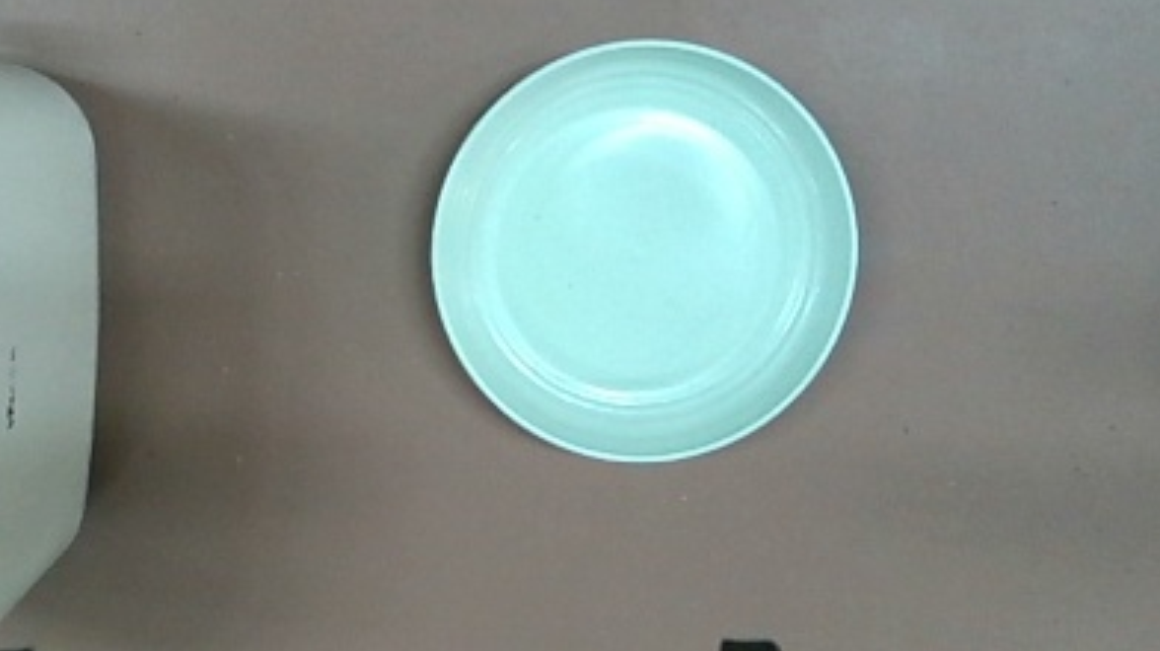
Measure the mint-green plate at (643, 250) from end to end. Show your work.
Actual span ≈ 20.3 cm
Endpoints: (494, 102), (794, 402)
Span in the image = √((794 − 494)² + (402 − 102)²) = 424 px
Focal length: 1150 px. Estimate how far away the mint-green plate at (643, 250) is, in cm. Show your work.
Distance = focal length × actual span ÷ span in the image = 1150 × 20.3 ÷ 424 = 55.1 cm
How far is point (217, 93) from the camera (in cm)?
55.1
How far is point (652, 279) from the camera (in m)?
0.554
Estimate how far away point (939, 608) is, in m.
0.579
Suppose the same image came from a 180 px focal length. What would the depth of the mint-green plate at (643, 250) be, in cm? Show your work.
Distance = focal length × actual span ÷ span in the image = 180 × 20.3 ÷ 424 = 8.6 cm
